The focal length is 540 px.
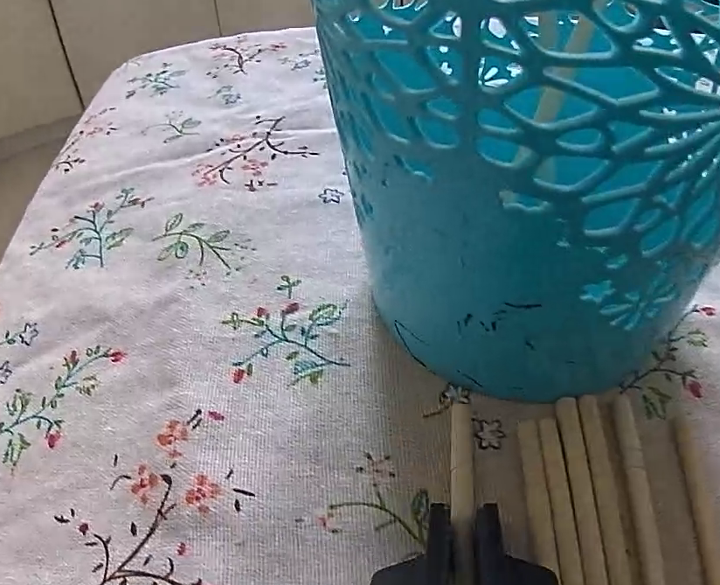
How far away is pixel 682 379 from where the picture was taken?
14.2 centimetres

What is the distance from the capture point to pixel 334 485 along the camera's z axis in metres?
0.13

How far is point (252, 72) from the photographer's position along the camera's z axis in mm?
288

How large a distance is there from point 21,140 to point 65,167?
3.975ft

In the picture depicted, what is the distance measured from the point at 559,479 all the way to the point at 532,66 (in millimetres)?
101

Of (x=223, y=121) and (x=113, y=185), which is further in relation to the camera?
(x=223, y=121)

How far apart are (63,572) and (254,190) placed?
154 mm

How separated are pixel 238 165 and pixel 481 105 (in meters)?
0.16

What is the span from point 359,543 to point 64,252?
17.1 centimetres

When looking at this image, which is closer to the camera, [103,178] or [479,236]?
[479,236]

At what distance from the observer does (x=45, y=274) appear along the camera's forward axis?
19.6 cm

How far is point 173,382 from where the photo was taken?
156 mm

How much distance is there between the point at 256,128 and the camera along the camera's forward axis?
0.802 ft

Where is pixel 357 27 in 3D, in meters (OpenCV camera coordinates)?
(-0.002, -0.046, 0.085)

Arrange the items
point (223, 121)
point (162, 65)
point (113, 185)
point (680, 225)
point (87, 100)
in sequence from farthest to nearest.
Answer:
1. point (87, 100)
2. point (162, 65)
3. point (223, 121)
4. point (113, 185)
5. point (680, 225)

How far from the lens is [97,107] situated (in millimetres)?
284

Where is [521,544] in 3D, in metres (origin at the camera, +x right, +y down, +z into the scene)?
(0.038, 0.061, 0.117)

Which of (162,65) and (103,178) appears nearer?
(103,178)

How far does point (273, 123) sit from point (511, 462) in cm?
18.8

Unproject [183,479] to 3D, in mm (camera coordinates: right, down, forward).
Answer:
(-49, 48, 134)

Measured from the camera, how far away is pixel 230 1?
3.168 feet

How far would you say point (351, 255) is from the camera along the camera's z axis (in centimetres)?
18.6

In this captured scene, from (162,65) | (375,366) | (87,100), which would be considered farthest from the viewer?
(87,100)
